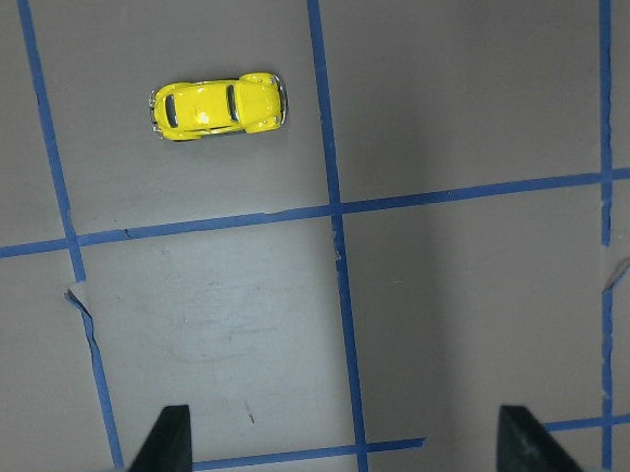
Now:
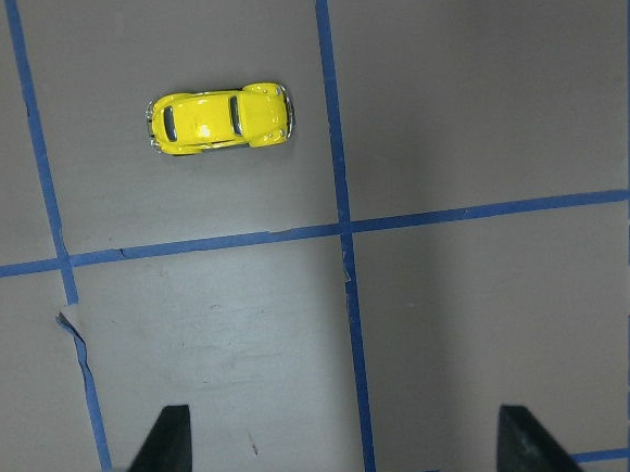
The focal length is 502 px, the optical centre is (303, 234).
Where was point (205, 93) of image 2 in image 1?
[204, 82]
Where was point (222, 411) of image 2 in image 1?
[220, 383]
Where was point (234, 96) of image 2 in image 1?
[230, 85]
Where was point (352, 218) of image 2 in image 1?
[342, 200]
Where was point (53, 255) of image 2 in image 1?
[62, 235]
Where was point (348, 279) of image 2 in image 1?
[338, 257]
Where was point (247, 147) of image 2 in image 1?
[243, 132]
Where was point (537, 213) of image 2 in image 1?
[515, 195]
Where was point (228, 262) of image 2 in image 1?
[226, 241]
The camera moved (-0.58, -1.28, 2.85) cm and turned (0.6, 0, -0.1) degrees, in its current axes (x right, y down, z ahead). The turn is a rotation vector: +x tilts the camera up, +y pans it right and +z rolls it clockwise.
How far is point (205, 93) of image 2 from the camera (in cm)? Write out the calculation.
In image 1: (204, 82)
Lens distortion: small
With the camera's turn undone = (204, 82) rotated by (-0.6, 0, 0.1) degrees = (205, 88)
Disparity in y = 88 − 93 = -5 px, too small to triangulate
Depth ≈ 38.9 cm
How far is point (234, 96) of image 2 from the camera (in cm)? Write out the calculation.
In image 1: (230, 85)
Lens distortion: small
With the camera's turn undone = (230, 85) rotated by (-0.6, 0, 0.1) degrees = (230, 91)
Disparity in y = 91 − 96 = -5 px, too small to triangulate
Depth ≈ 38.5 cm
